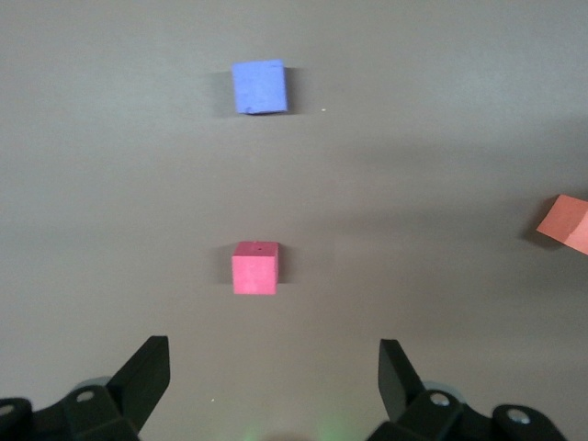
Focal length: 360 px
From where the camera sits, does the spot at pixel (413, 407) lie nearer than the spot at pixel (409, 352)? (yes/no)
yes
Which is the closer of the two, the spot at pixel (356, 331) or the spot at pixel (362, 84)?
the spot at pixel (362, 84)
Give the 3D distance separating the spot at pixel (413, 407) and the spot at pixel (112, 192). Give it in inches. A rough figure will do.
roughly 21 inches
